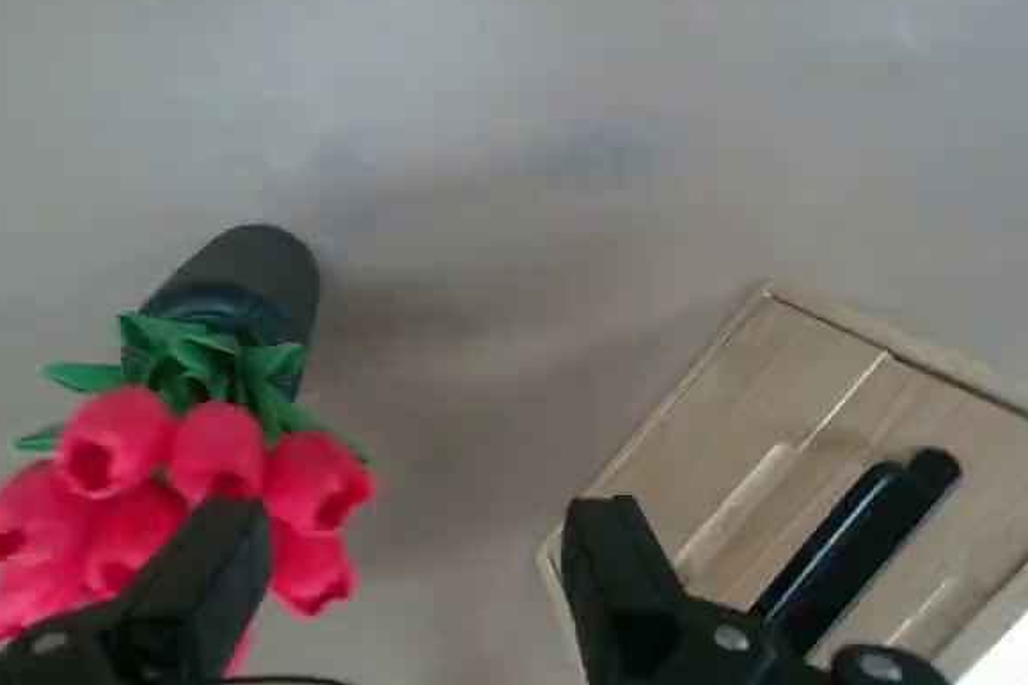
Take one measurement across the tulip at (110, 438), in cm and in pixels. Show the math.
True span ~ 3.1 cm
Edge pixels: (81, 408), (147, 475)
Span in the image = sqrt((147 - 81)**2 + (475 - 408)**2) = 94 px
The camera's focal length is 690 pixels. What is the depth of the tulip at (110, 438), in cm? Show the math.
Distance = focal length * true span / span in the image = 690 * 3.1 / 94 = 22.8 cm
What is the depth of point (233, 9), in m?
0.496
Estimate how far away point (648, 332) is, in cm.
61.3
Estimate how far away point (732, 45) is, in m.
0.557
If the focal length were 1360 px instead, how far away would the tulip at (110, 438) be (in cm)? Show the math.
Distance = focal length * true span / span in the image = 1360 * 3.1 / 94 = 44.9 cm
